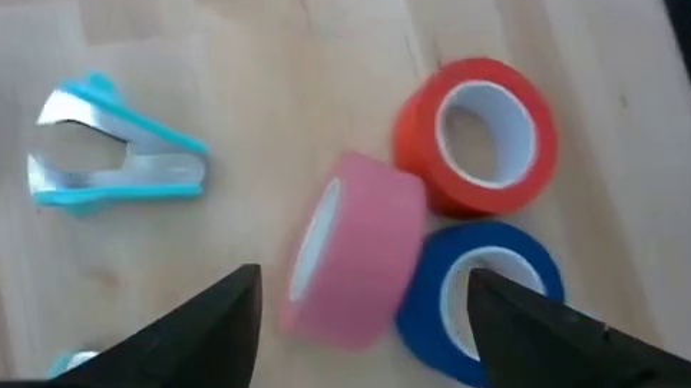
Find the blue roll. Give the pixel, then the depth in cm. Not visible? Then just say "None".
column 433, row 332, 15.8 centimeters
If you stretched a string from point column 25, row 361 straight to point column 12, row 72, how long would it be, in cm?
About 10.5 centimeters, straight-line.
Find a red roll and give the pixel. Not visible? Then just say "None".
column 478, row 138
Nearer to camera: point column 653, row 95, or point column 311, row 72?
Point column 311, row 72 is closest.
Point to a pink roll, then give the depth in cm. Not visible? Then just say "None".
column 349, row 254, 12.9 centimeters
